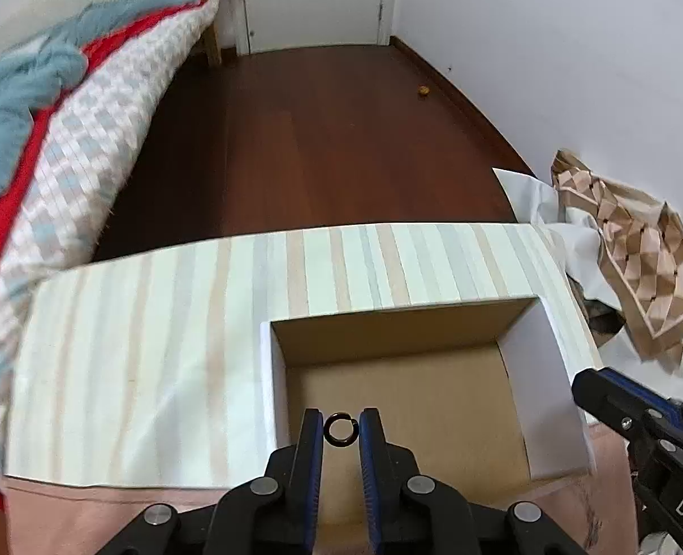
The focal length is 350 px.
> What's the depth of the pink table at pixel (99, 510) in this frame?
~16.2cm
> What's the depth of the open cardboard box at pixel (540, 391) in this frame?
~20.2cm
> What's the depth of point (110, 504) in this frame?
~16.6cm
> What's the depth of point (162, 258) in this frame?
~30.1cm
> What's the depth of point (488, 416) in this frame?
~22.7cm
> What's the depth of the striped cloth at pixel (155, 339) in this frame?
~25.3cm
